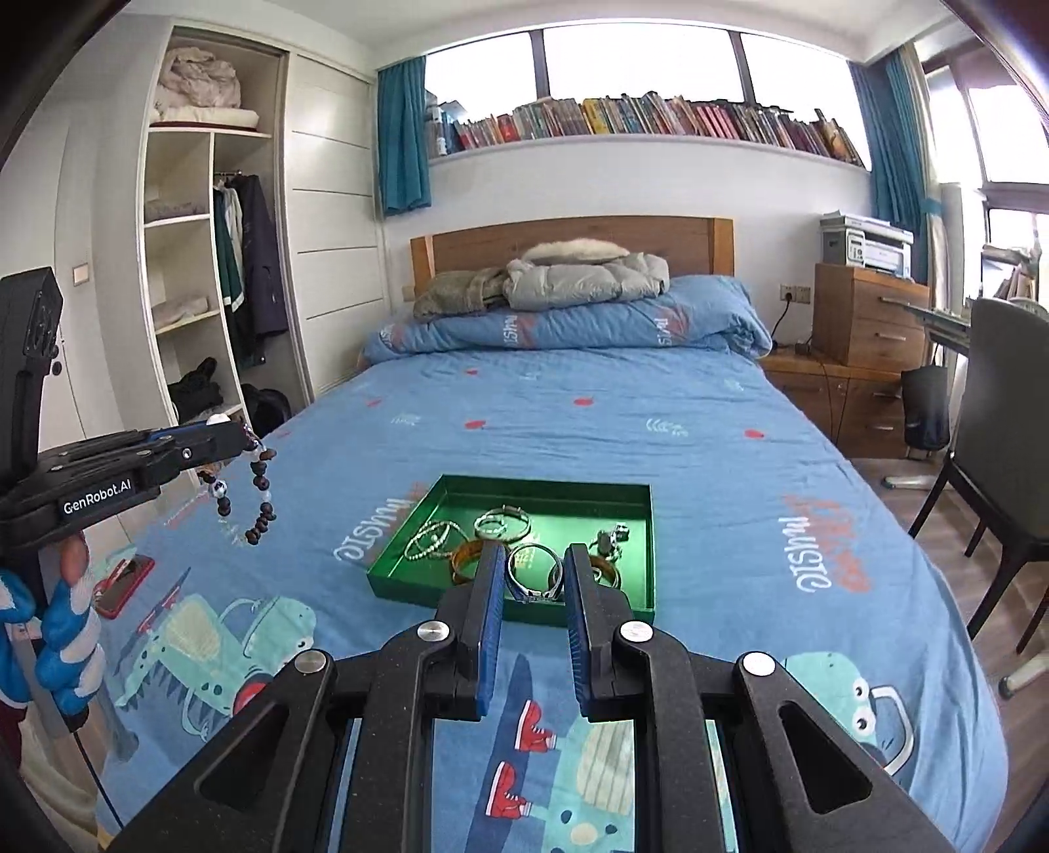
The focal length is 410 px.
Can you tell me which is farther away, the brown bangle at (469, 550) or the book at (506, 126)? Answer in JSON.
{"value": "book"}
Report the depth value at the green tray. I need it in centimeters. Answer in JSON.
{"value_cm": 53.2}
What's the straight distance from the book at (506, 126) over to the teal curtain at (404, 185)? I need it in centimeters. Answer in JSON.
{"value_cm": 60.2}
